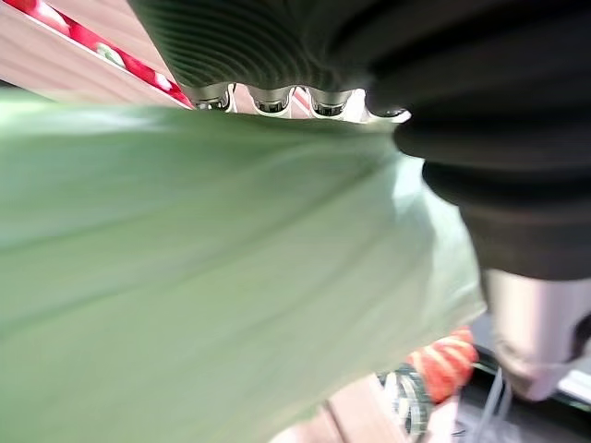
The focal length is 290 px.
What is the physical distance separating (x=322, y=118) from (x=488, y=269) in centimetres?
8.3

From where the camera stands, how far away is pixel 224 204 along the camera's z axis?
0.331 ft

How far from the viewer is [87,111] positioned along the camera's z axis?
0.096 meters

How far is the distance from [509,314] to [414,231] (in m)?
0.043

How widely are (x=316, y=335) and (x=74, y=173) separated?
0.322 ft

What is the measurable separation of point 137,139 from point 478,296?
0.504ft

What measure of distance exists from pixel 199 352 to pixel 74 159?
74 mm

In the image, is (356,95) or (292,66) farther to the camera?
(356,95)

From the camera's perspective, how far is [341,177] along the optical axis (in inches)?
4.49

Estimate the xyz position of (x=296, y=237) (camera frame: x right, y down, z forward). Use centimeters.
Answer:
(-0.2, 0.0, 10.6)

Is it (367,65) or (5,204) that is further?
(5,204)

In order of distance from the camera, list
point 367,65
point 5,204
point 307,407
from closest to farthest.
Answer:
point 367,65
point 5,204
point 307,407

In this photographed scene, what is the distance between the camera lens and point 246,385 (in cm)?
10.2

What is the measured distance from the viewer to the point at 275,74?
3.02 inches

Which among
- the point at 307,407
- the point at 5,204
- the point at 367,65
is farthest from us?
the point at 307,407

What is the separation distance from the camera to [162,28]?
0.068 m

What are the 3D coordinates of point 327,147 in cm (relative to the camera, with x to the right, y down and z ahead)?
(1.0, -3.7, 11.6)

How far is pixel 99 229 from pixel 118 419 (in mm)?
59

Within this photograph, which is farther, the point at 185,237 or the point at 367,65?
the point at 185,237

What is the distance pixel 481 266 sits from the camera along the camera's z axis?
8.4 centimetres

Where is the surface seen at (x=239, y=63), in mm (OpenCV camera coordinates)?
(-16, -46, 76)

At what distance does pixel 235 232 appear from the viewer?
10.0 centimetres

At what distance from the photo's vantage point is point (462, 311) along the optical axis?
0.141 m
